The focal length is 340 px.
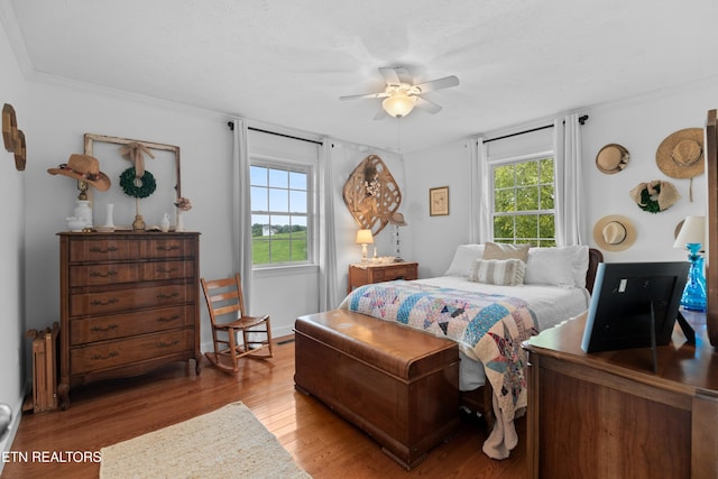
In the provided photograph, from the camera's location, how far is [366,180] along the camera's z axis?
4891 mm

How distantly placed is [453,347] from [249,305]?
2401mm

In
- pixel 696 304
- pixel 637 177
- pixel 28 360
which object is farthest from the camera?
pixel 637 177

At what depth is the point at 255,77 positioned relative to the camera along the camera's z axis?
2785mm

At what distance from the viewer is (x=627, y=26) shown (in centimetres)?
212

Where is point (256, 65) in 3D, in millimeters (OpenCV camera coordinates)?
(-783, -1326, 2584)

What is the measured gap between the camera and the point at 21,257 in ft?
8.37

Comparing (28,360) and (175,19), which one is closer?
(175,19)

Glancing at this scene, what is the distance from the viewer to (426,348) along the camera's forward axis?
2012mm

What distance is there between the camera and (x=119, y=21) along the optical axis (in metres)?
2.05

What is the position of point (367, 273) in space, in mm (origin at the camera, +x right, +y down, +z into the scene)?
(109, 436, 4391)

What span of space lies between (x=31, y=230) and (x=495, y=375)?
3.57m

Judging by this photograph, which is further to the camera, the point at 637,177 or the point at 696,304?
the point at 637,177

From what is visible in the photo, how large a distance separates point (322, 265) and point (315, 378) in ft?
6.66

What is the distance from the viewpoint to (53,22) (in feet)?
6.78

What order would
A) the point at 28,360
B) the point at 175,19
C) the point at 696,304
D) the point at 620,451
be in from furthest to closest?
the point at 28,360, the point at 175,19, the point at 696,304, the point at 620,451

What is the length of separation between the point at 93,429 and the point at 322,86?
3.02 meters

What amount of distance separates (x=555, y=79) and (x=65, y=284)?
4125 mm

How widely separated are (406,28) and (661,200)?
2782mm

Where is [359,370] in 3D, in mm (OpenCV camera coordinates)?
(4, 820, 2115)

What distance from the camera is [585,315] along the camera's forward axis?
64.9 inches

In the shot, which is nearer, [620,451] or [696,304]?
[620,451]

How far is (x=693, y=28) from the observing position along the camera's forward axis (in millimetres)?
2148
